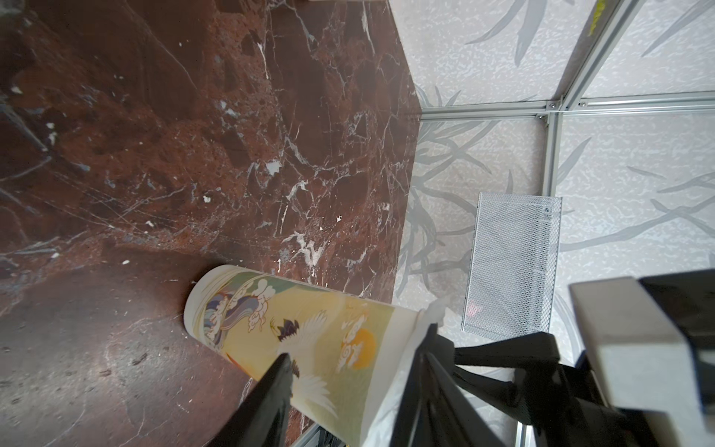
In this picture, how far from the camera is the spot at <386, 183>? 0.584 metres or so.
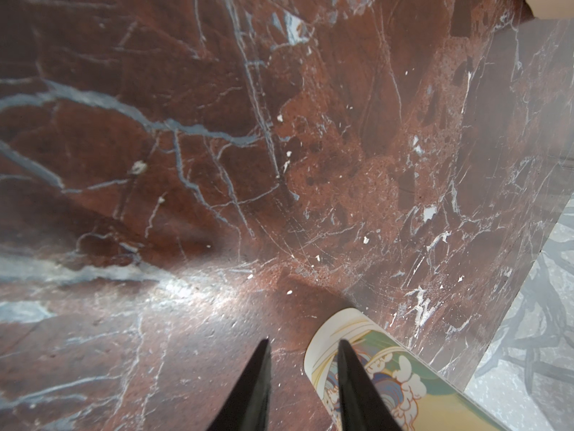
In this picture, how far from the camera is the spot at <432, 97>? 0.157 metres or so.
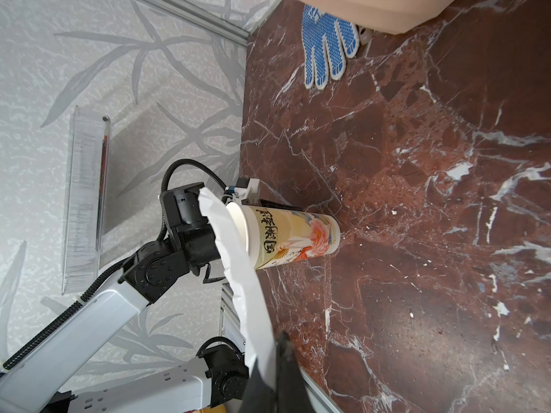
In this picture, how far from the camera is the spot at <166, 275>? 0.332 metres or so.
